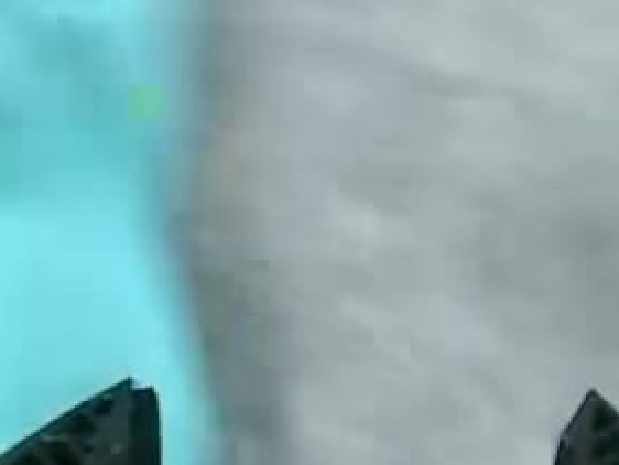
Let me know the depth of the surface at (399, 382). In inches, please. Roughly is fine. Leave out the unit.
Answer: 8
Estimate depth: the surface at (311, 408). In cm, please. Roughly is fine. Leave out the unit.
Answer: 21
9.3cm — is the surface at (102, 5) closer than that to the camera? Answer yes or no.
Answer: no
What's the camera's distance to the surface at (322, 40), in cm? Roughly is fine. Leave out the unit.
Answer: 17
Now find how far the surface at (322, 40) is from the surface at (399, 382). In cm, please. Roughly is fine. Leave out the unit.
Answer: 7
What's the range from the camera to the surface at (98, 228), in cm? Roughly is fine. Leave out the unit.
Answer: 19
